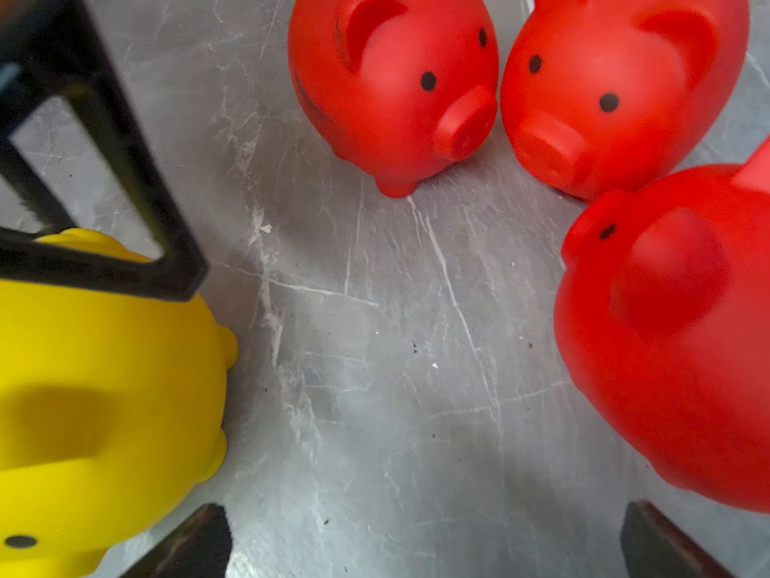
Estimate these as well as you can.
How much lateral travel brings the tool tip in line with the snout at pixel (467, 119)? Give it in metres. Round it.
0.02 metres to the right.

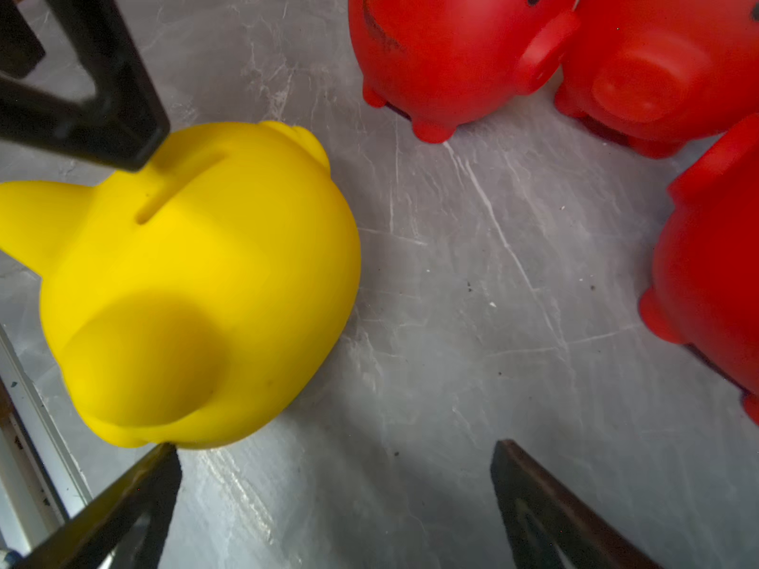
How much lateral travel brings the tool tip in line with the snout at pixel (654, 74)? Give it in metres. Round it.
0.13 metres to the right.

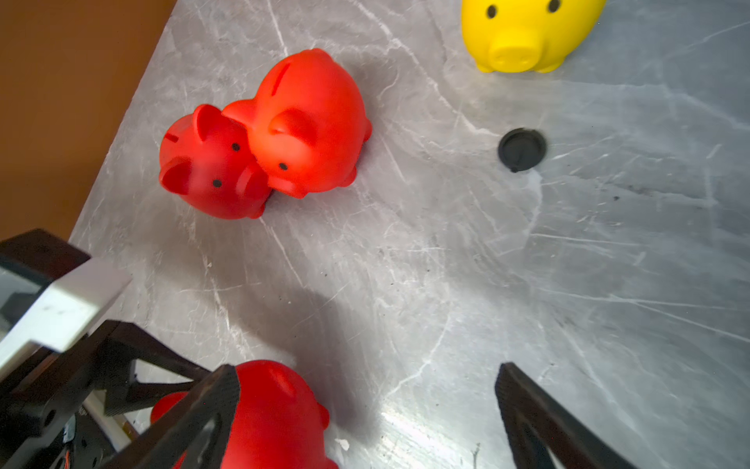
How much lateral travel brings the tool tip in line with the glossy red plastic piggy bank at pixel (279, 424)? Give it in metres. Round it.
0.05 metres to the left.

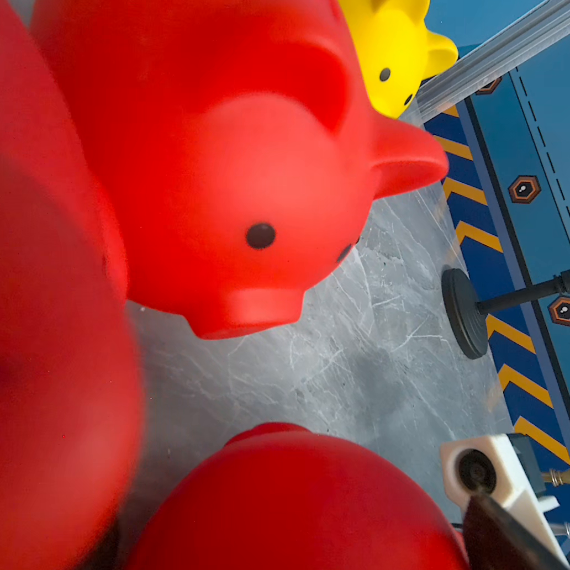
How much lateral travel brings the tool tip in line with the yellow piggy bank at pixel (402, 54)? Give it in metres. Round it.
0.07 metres to the right.

